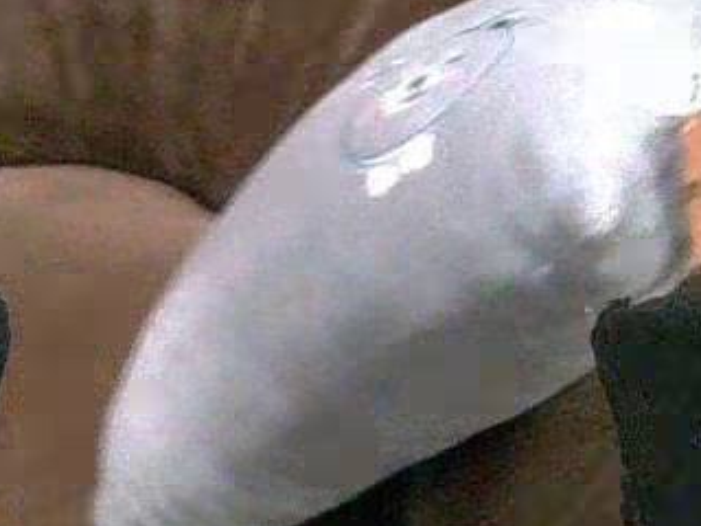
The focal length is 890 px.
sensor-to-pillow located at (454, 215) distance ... 27.9 cm.
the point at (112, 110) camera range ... 76.6 cm.
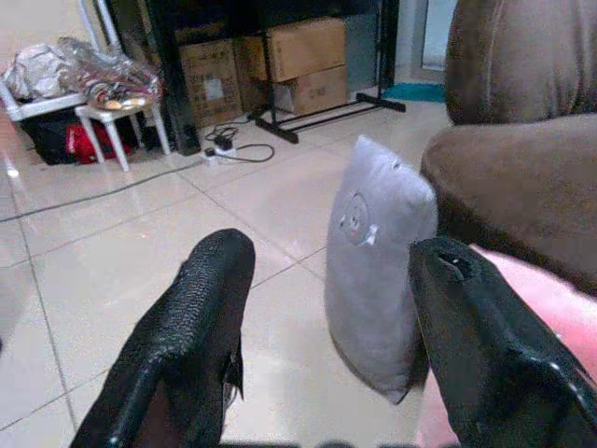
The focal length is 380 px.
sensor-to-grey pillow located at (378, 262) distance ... 53.7 cm.
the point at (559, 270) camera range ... 40.6 cm.
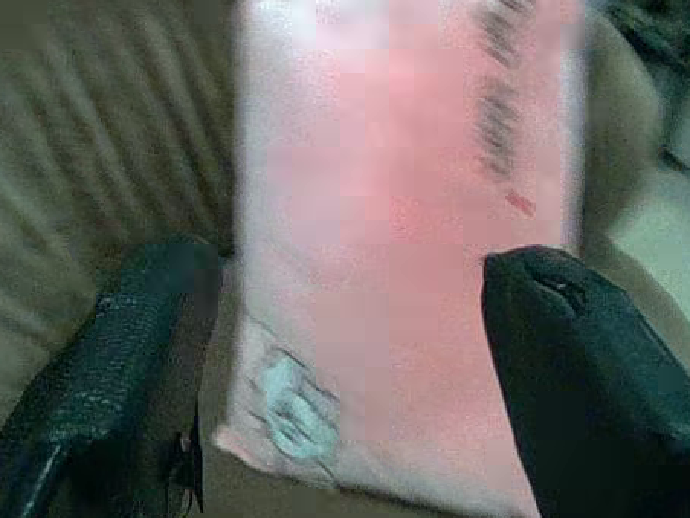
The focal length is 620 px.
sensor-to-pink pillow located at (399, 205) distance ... 42.7 cm.
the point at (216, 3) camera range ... 62.1 cm.
